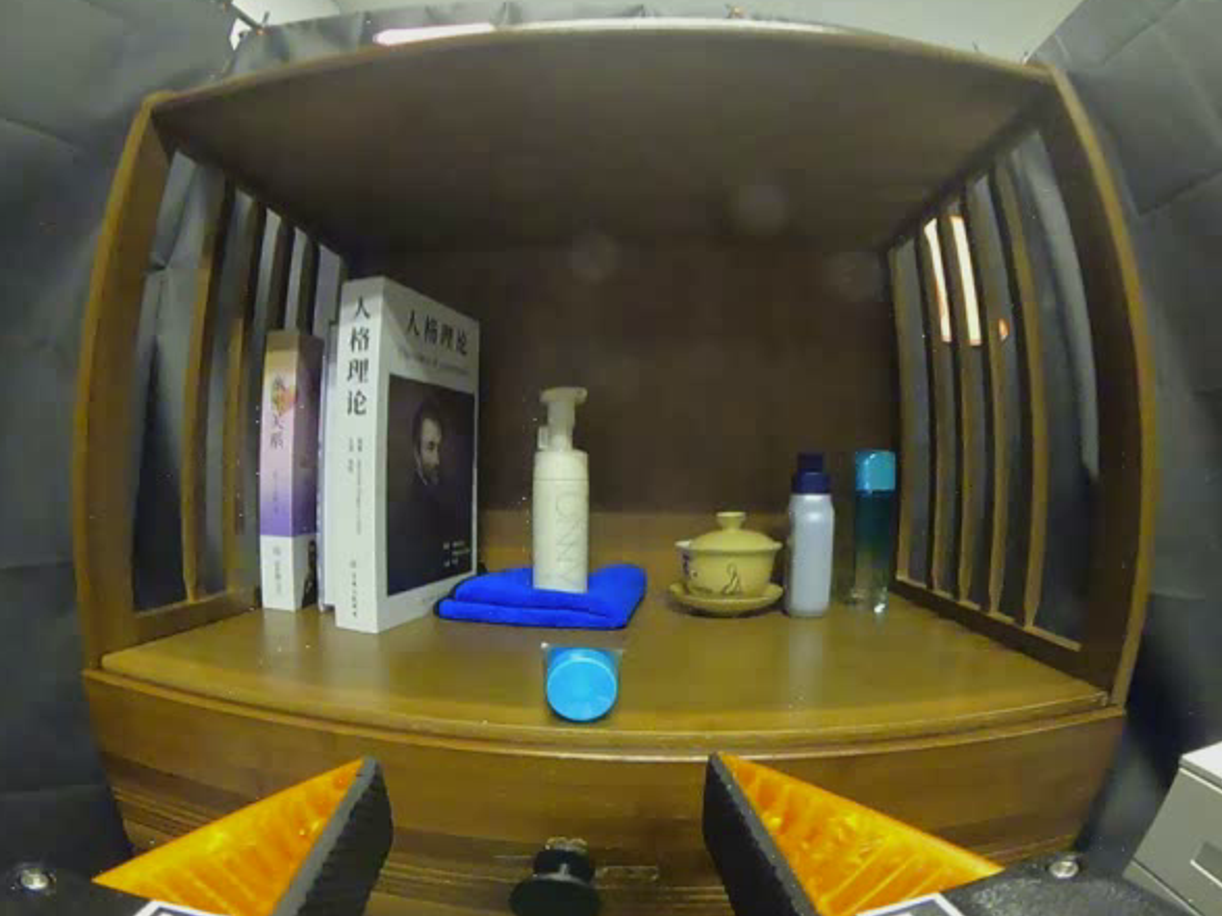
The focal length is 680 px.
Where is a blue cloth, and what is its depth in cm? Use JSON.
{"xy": [498, 600], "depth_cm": 47.9}
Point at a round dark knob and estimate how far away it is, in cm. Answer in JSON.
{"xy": [554, 896], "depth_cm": 22.0}
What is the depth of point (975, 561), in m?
0.415
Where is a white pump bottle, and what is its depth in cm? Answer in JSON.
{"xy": [554, 465], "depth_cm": 52.4}
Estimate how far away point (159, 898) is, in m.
0.075
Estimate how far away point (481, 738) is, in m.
0.271
